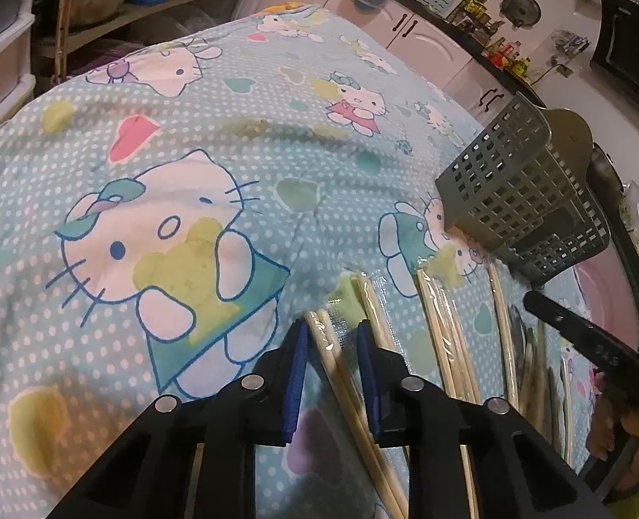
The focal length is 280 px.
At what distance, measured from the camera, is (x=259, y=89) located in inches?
7.26

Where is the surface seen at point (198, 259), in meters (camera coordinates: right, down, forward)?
(-0.048, 0.000, 0.106)

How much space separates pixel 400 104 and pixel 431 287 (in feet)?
0.838

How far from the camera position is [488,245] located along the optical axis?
0.760 ft

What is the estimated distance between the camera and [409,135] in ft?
0.874

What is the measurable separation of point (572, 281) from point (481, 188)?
451mm

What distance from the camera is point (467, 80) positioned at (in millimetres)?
1136

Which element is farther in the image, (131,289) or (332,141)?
(332,141)

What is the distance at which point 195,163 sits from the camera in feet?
0.424

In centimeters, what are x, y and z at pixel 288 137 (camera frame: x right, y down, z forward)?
(-2.0, -7.8, 17.1)

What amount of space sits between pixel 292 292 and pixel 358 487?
0.302 feet

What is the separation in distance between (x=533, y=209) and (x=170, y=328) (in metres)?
0.256

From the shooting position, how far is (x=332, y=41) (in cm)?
33.2

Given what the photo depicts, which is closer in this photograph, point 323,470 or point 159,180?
point 323,470

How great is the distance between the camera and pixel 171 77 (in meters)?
0.146

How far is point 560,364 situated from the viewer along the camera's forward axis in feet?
0.754
